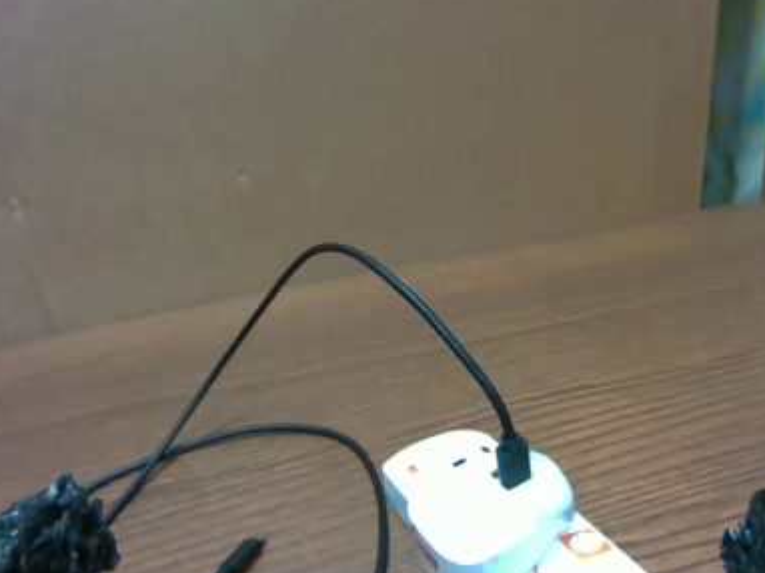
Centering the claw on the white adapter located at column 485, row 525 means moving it 22 millimeters to the right and 129 millimeters down.
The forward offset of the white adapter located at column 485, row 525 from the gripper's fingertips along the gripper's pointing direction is 128 millimeters.
